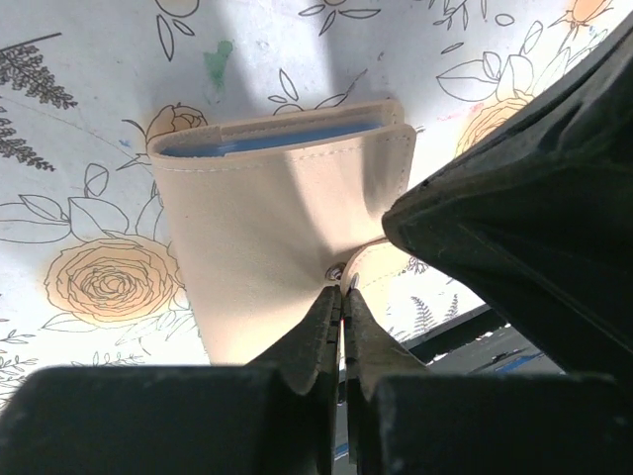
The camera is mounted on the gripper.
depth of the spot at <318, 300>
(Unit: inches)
5.0

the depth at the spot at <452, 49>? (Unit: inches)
5.1

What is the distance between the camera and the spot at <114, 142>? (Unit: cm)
11.7

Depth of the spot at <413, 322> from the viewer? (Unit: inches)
8.8

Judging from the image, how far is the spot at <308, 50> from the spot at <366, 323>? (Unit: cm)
7.5

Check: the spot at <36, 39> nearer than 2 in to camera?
No.

